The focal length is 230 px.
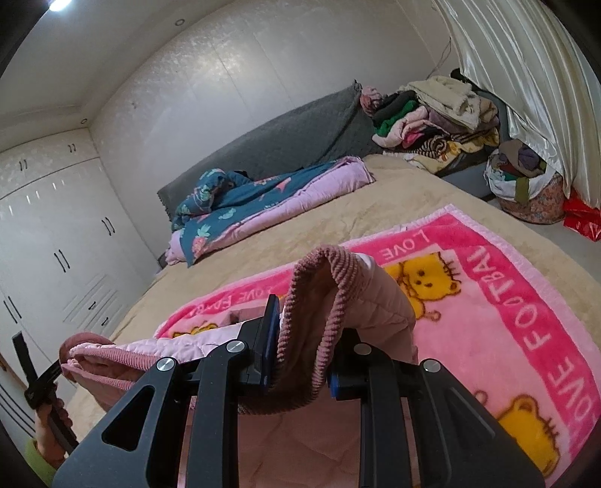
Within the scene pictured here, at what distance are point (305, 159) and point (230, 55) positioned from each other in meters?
1.367

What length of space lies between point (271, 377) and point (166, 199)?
2480mm

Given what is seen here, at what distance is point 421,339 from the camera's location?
30.6 cm

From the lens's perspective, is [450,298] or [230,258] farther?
[230,258]

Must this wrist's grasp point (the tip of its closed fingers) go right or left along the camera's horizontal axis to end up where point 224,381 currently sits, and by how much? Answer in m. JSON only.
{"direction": "left", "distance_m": 0.023}

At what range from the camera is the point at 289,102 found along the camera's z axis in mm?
1810

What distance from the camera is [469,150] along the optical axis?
108.5 centimetres

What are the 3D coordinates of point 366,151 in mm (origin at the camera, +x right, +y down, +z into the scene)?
(548, -785, 1737)

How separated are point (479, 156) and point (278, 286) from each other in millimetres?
1490

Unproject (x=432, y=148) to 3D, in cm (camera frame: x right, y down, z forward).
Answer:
(82.4, -61.0, 116.3)

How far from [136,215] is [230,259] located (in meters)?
2.203

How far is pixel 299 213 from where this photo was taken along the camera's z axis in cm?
118.1

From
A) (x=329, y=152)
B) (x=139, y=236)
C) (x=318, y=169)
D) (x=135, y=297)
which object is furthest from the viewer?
(x=139, y=236)

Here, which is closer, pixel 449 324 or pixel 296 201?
pixel 449 324

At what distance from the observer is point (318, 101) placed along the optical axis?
173.2 centimetres

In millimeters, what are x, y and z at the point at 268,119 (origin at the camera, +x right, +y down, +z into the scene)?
(-289, -1173, 1890)

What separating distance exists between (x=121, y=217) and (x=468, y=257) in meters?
3.245

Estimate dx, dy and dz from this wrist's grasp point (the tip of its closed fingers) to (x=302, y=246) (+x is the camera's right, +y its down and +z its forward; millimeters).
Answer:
(8, -38, 726)

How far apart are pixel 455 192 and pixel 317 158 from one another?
1.314 metres

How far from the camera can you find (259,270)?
2.773 feet

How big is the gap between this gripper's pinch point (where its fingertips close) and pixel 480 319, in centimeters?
32.4

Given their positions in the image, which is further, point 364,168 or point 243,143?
point 243,143

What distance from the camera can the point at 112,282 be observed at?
1885mm

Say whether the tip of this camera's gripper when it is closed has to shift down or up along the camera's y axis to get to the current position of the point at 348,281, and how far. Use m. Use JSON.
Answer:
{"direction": "up", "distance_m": 0.025}

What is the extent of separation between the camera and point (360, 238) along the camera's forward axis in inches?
26.08

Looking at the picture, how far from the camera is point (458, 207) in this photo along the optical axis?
0.558m

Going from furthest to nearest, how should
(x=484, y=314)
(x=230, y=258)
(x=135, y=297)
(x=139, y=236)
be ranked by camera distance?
(x=139, y=236), (x=135, y=297), (x=230, y=258), (x=484, y=314)
